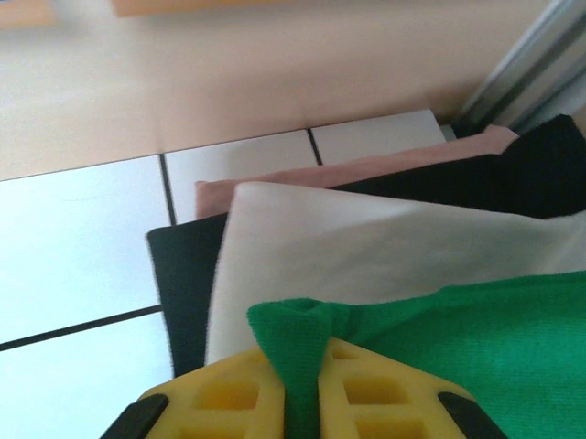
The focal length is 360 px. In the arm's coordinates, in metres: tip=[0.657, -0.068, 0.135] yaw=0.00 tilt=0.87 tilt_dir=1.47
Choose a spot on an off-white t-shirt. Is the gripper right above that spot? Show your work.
Off-white t-shirt: at (366, 247)
Spot straight below the gripper: (300, 356)
Gap right in the picture: about 0.029 m
Gap up in the picture: about 0.040 m
Picture right, in the arm's axes = (cos(yaw), sin(yaw)) = (cos(0.00), sin(0.00)) = (1.000, 0.000)
Picture up, in the arm's axes = (-sin(yaw), cos(yaw)) = (0.000, 1.000)
Move = gap right * picture right + gap up * picture up = 0.029 * (1.000, 0.000) + 0.040 * (0.000, 1.000) = (0.029, 0.040) m
Goal = tip + move = (0.657, -0.068) + (0.029, 0.040) = (0.686, -0.028) m
Distance to move = sqrt(0.029^2 + 0.040^2) = 0.049 m
Lined up (within 0.02 m)? 0.049 >= 0.02, so no
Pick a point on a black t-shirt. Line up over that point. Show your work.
Black t-shirt: at (183, 274)
Spot straight below the gripper: (300, 356)
Gap right in the picture: about -0.042 m
Gap up in the picture: about 0.035 m
Picture right, in the arm's axes = (cos(yaw), sin(yaw)) = (cos(0.00), sin(0.00)) = (1.000, 0.000)
Picture up, in the arm's axes = (-sin(yaw), cos(yaw)) = (0.000, 1.000)
Move = gap right * picture right + gap up * picture up = -0.042 * (1.000, 0.000) + 0.035 * (0.000, 1.000) = (-0.042, 0.035) m
Goal = tip + move = (0.657, -0.068) + (-0.042, 0.035) = (0.615, -0.033) m
Distance to move = sqrt((-0.042)^2 + 0.035^2) = 0.055 m
Lined up to begin with (within 0.02 m)? 0.055 >= 0.02, so no
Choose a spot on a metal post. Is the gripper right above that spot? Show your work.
Metal post: at (531, 64)
Spot straight below the gripper: (300, 356)
Gap right in the picture: about 0.150 m
Gap up in the picture: about 0.167 m
Picture right, in the arm's axes = (cos(yaw), sin(yaw)) = (cos(0.00), sin(0.00)) = (1.000, 0.000)
Picture up, in the arm's axes = (-sin(yaw), cos(yaw)) = (0.000, 1.000)
Move = gap right * picture right + gap up * picture up = 0.150 * (1.000, 0.000) + 0.167 * (0.000, 1.000) = (0.150, 0.167) m
Goal = tip + move = (0.657, -0.068) + (0.150, 0.167) = (0.807, 0.099) m
Distance to move = sqrt(0.150^2 + 0.167^2) = 0.224 m
Lined up (within 0.02 m)? 0.224 >= 0.02, so no
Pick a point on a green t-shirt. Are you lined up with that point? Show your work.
Green t-shirt: at (458, 338)
Spot straight below the gripper: (300, 356)
Gap right in the picture: about 0.048 m
Gap up in the picture: about 0.005 m
Picture right, in the arm's axes = (cos(yaw), sin(yaw)) = (cos(0.00), sin(0.00)) = (1.000, 0.000)
Picture up, in the arm's axes = (-sin(yaw), cos(yaw)) = (0.000, 1.000)
Move = gap right * picture right + gap up * picture up = 0.048 * (1.000, 0.000) + 0.005 * (0.000, 1.000) = (0.048, 0.005) m
Goal = tip + move = (0.657, -0.068) + (0.048, 0.005) = (0.705, -0.063) m
Distance to move = sqrt(0.048^2 + 0.005^2) = 0.048 m
Lined up (within 0.02 m)? 0.048 >= 0.02, so no
